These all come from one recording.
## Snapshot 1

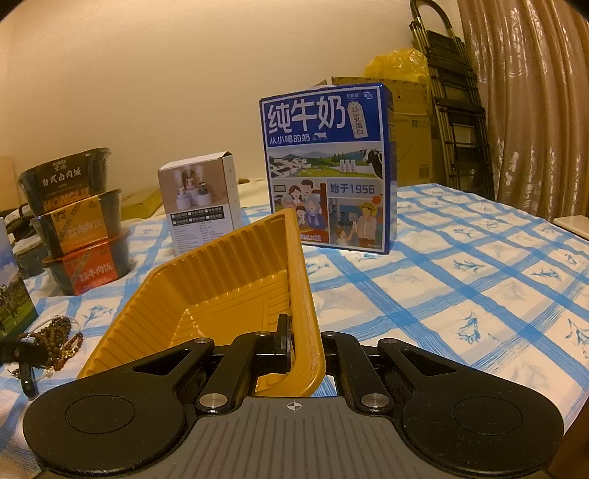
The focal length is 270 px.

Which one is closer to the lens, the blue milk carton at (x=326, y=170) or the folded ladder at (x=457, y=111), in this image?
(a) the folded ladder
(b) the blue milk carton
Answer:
b
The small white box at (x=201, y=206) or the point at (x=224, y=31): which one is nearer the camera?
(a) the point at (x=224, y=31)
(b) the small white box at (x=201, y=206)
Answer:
b
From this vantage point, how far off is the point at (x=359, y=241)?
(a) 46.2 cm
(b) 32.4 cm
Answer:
a
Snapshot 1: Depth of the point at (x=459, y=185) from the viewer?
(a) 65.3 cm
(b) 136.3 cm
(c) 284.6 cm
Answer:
b
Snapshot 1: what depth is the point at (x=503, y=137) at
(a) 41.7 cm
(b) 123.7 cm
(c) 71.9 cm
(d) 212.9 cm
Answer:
b
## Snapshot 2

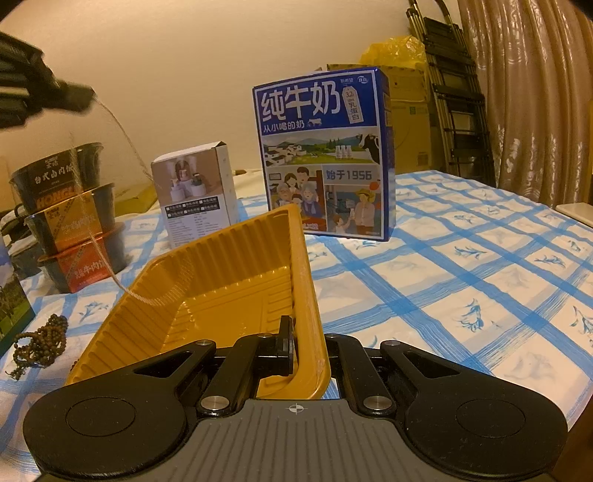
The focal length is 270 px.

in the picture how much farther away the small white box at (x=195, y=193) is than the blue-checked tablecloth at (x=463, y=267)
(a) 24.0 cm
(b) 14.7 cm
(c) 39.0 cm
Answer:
b
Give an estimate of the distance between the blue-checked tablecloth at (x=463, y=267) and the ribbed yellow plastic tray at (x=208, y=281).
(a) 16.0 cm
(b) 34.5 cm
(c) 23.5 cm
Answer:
b
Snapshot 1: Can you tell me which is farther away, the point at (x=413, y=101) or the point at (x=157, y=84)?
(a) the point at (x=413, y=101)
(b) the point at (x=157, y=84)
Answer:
b
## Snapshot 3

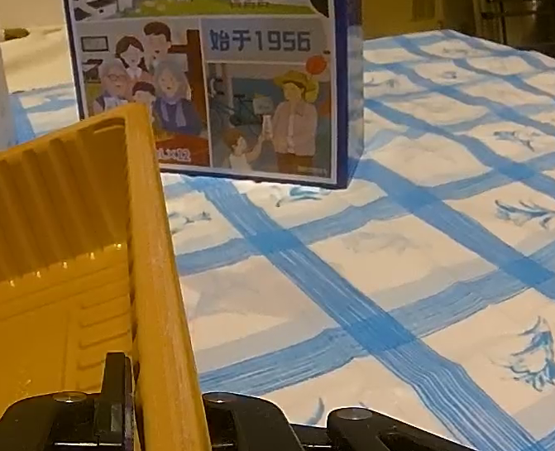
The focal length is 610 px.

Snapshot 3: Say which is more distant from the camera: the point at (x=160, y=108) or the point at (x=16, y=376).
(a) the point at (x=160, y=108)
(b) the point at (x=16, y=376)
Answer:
a
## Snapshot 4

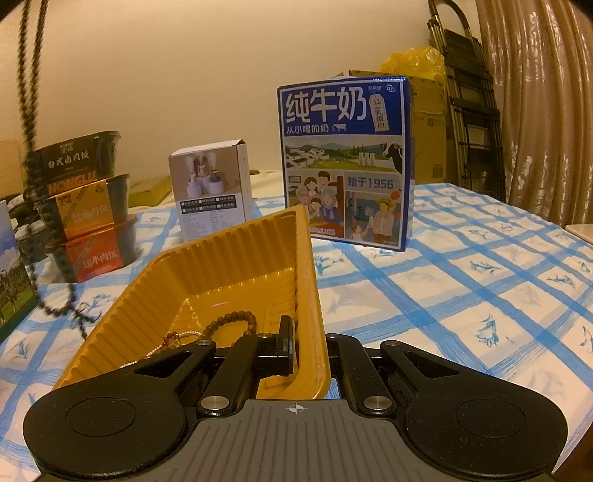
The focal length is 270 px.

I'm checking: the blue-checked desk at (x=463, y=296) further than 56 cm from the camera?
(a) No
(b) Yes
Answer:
a
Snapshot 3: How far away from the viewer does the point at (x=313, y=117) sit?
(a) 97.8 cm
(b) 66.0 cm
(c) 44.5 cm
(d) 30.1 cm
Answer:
c
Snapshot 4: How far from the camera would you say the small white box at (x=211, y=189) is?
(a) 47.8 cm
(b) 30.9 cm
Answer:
a
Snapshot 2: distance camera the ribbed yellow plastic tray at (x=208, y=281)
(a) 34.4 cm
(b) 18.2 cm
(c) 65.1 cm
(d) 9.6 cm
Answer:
a
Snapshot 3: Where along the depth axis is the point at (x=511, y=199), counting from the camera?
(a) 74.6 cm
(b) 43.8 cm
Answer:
b
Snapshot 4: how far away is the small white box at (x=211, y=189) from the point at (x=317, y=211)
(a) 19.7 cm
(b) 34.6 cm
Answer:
a
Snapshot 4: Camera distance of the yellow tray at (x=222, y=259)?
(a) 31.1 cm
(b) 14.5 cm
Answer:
a
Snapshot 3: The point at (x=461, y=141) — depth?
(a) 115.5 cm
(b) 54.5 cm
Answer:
b
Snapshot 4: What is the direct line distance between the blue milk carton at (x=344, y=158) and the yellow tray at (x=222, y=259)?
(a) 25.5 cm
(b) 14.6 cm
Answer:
a
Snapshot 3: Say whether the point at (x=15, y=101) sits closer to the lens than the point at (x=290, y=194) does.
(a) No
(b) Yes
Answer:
a
